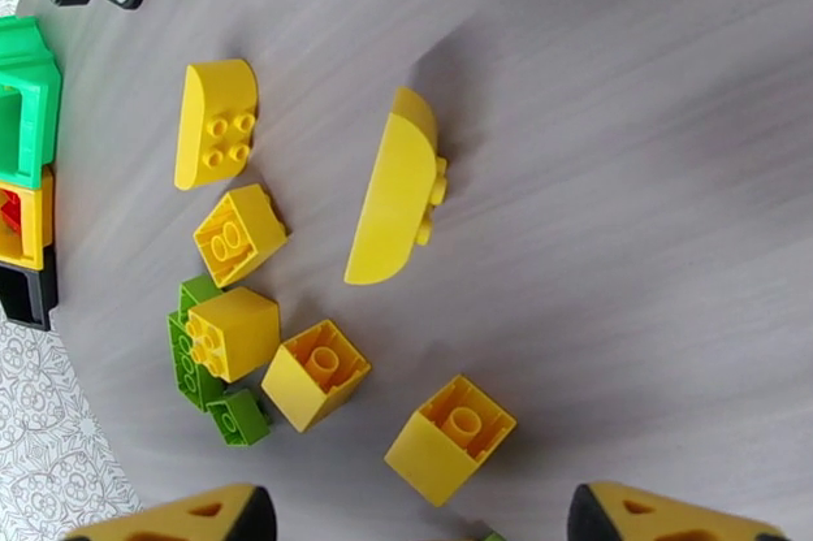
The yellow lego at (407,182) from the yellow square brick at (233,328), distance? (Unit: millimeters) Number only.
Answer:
138
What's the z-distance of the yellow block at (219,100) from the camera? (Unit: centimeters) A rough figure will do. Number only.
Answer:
23
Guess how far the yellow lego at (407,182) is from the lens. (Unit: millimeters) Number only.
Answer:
170
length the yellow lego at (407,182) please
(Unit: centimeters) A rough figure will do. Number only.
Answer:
6
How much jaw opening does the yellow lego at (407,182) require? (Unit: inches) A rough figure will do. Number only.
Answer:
1
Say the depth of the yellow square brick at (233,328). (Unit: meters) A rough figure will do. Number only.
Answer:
0.26
